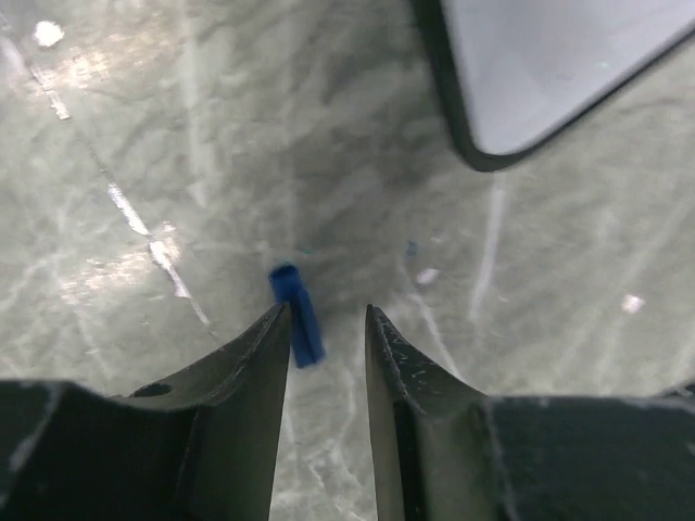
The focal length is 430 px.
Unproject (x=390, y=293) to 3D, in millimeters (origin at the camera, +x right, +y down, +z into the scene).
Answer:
(18, 12, 170)

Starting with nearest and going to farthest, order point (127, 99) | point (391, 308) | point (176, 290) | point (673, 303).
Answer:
point (127, 99)
point (176, 290)
point (391, 308)
point (673, 303)

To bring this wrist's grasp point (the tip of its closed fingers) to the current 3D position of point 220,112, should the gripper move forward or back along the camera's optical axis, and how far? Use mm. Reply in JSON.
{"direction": "back", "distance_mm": 19}

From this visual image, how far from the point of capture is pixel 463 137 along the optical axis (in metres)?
0.106

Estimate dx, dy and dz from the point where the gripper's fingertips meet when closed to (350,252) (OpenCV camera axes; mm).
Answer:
(7, -22, 9)

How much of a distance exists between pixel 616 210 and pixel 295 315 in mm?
137

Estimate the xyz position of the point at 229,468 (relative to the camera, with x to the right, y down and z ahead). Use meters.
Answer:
(-0.021, 0.037, 0.077)

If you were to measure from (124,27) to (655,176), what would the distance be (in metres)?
0.197

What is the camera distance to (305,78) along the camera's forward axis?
13.1 centimetres

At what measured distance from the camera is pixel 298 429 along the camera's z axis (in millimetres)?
191

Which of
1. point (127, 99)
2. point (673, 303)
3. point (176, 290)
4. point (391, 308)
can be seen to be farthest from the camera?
point (673, 303)

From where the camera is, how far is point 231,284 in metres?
0.155

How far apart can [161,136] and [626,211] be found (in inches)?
7.07

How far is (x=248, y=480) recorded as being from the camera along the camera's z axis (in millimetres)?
90

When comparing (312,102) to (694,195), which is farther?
(694,195)

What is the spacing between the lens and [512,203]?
16.3 centimetres

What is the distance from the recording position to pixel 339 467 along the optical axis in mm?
206

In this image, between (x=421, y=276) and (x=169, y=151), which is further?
(x=421, y=276)

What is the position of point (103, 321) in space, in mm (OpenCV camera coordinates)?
(-87, 21, 151)

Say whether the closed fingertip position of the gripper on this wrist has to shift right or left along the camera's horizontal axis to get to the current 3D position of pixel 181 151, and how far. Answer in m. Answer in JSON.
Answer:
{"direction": "left", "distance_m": 0.046}

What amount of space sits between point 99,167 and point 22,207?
2.7 cm

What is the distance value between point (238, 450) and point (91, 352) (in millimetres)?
103

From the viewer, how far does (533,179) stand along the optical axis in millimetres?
160

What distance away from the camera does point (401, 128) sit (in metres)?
0.143

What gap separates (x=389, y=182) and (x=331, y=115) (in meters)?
0.031

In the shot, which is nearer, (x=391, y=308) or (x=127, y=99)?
(x=127, y=99)

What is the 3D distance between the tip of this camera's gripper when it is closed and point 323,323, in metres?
0.021
